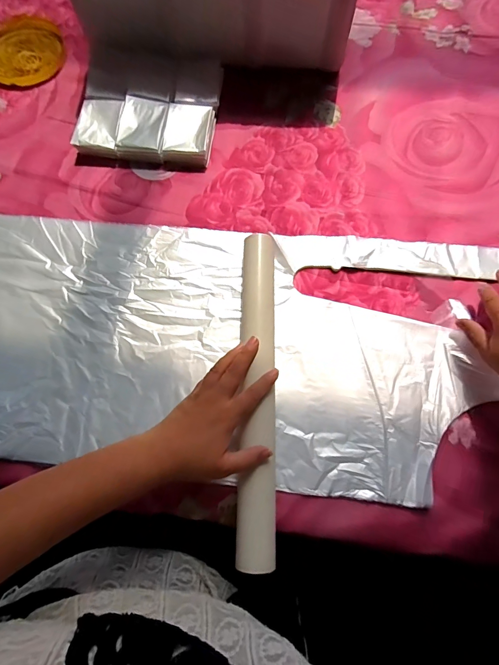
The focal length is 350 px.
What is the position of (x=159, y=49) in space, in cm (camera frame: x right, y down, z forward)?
(-12.4, -39.1, 49.0)

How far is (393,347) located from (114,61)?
21.33 inches

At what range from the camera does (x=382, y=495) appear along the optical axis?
14.57 inches

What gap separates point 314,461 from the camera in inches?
15.07

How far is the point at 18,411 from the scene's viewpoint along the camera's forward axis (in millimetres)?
409

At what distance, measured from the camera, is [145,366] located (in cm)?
42.5

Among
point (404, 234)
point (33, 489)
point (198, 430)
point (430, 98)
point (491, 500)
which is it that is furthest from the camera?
point (430, 98)

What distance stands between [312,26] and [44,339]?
0.547 metres

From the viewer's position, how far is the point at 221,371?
14.72 inches

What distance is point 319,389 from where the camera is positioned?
41.1 centimetres

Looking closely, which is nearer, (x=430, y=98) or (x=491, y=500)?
(x=491, y=500)

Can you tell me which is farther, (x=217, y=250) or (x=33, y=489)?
(x=217, y=250)

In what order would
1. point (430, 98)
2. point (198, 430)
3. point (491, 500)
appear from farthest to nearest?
point (430, 98)
point (491, 500)
point (198, 430)

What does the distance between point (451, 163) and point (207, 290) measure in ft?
1.255

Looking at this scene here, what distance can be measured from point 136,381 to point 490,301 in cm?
40.5

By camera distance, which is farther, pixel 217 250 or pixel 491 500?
pixel 217 250

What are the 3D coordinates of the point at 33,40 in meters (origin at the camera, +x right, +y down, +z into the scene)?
(-0.344, -0.463, 0.563)

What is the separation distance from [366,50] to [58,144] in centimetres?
49.1

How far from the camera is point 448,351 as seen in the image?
1.345 feet

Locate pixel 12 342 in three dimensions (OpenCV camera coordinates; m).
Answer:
(-0.287, 0.012, 0.429)

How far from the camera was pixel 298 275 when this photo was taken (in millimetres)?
454

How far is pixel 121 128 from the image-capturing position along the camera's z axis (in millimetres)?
493

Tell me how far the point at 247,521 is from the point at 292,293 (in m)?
0.258
